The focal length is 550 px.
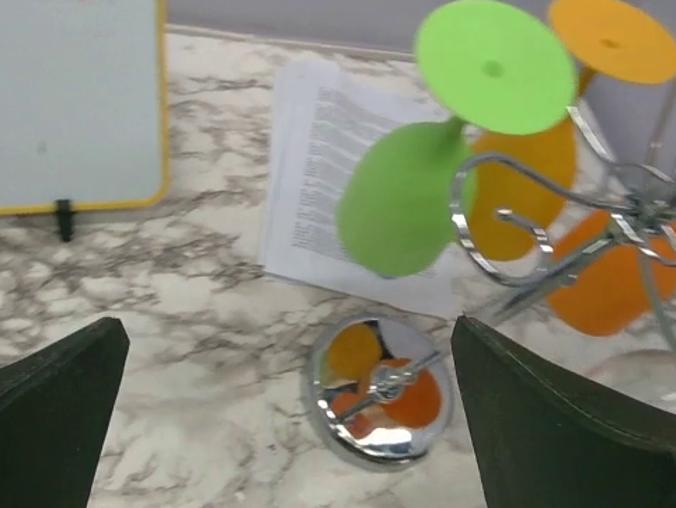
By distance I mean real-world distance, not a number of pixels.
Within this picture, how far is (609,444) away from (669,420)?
0.015 metres

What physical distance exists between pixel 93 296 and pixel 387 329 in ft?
0.904

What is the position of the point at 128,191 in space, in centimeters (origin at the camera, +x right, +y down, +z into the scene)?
(-19.0, -5.6, 49.0)

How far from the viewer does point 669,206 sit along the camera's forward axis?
250 mm

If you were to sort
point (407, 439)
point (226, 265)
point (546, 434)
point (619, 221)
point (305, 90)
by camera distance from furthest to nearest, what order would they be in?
point (305, 90) → point (226, 265) → point (407, 439) → point (619, 221) → point (546, 434)

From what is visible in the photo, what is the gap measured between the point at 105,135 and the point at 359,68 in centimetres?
38.9

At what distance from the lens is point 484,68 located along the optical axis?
0.810 feet

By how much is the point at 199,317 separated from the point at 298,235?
0.137 meters

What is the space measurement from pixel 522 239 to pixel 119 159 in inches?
13.44

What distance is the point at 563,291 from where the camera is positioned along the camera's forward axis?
1.287ft

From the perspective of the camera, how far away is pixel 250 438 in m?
0.460

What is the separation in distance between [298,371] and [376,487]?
0.400 feet

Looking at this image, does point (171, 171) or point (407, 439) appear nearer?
point (407, 439)

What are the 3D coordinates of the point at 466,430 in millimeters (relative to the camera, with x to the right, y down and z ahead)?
(123, 170, 533)

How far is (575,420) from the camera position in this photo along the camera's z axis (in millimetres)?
83

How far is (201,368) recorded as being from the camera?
1.555 feet

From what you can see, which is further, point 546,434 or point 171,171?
point 171,171

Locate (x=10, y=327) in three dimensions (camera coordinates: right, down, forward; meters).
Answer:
(-0.268, 0.060, 0.435)

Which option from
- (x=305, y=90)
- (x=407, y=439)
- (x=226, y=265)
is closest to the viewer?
(x=407, y=439)

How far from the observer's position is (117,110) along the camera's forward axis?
460 millimetres

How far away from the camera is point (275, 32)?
72.0 centimetres

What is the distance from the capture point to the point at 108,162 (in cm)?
47.3

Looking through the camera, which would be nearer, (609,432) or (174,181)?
(609,432)
